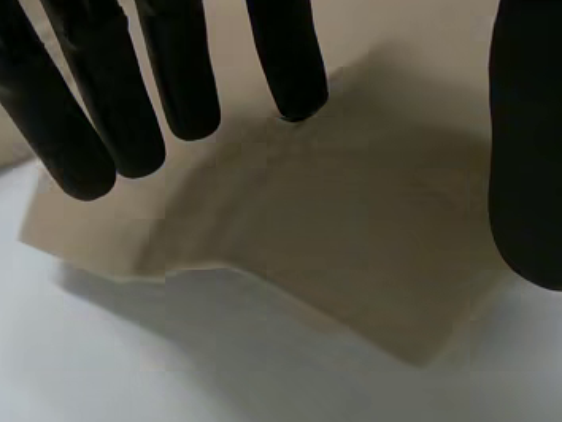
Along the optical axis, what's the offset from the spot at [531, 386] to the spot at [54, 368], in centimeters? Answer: 8.4 cm
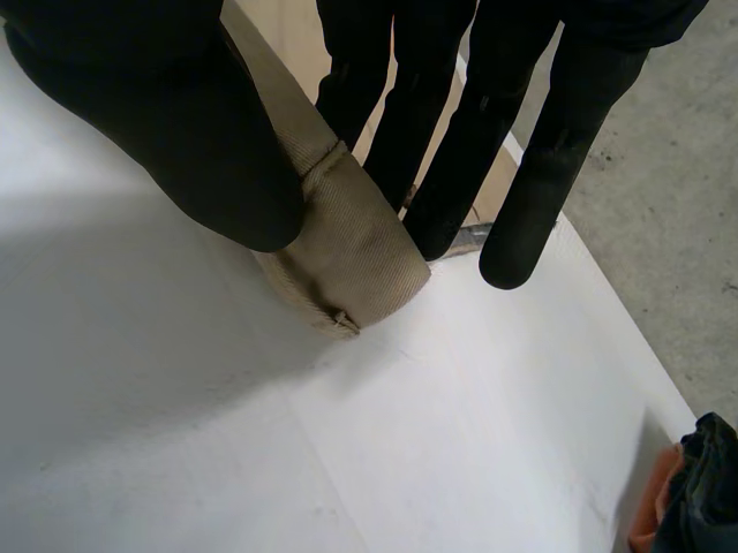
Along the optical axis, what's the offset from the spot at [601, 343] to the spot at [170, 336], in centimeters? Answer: -28.0 cm
